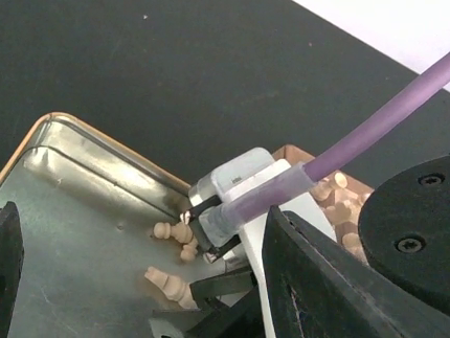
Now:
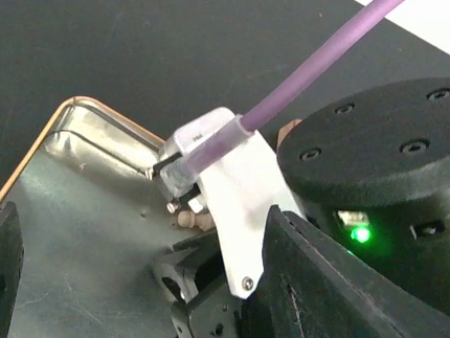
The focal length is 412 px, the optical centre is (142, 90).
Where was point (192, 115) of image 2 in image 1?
[186, 139]
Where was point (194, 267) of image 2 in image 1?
moved
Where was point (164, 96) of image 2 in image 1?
[160, 121]
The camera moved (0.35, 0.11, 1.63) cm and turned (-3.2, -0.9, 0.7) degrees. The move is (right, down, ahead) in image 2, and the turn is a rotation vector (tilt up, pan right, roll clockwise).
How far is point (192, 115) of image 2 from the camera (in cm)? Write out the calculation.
Match in image 1: (186, 139)
Lens distortion: small
With the camera's turn undone = (186, 139) rotated by (3.2, 0.9, -0.7) degrees = (193, 115)
Disparity in x = 193 - 192 = 1 px, too small to triangulate
Estimated depth: about 36.5 cm
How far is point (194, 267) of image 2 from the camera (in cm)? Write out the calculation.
Match in image 1: it moved, so can't triangulate
Estimated depth: about 20.2 cm
